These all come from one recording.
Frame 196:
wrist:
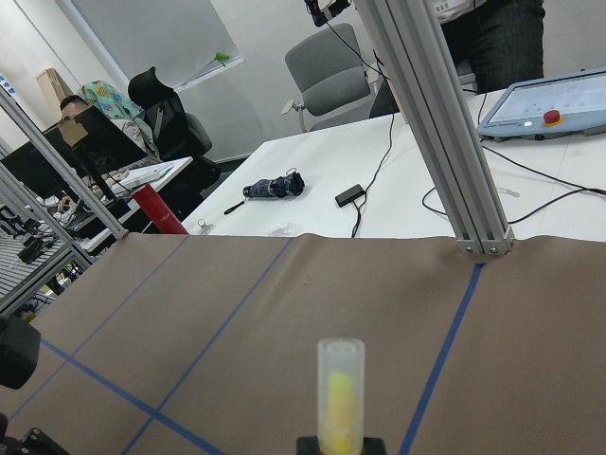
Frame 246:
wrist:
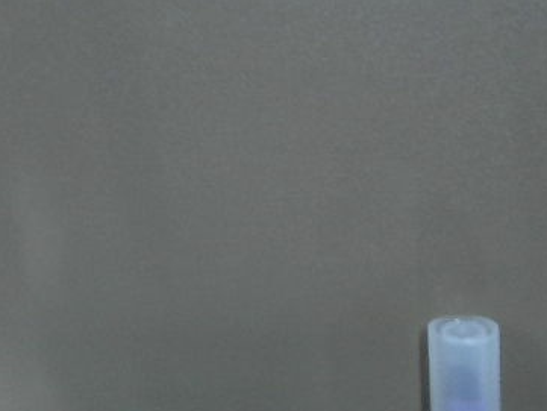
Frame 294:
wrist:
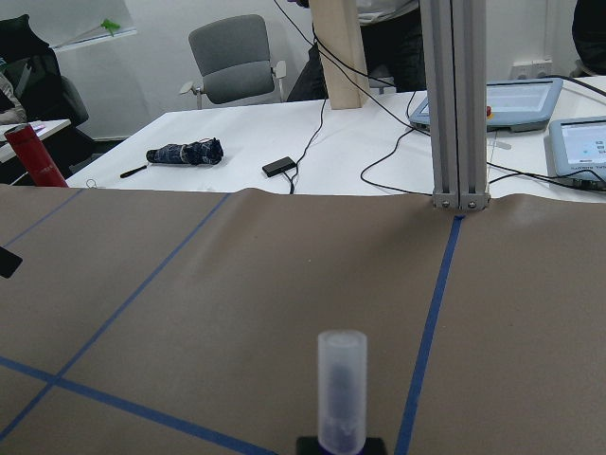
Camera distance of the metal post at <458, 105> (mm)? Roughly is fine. About 502 mm.
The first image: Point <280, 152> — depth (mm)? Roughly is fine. About 1648 mm.
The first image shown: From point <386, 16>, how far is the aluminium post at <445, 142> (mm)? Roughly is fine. About 154 mm.
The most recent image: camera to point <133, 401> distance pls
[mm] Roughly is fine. About 461 mm.
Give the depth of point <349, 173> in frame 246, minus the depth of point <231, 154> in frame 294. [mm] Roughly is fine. -1042 mm.
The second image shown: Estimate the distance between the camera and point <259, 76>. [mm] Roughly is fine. About 154 mm.
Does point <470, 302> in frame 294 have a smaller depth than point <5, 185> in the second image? No.
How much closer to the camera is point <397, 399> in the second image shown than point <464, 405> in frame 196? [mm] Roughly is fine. 278 mm.
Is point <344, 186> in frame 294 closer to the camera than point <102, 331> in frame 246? No.
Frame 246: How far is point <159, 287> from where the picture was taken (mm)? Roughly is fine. About 168 mm.
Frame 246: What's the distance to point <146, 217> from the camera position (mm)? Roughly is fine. About 164 mm.
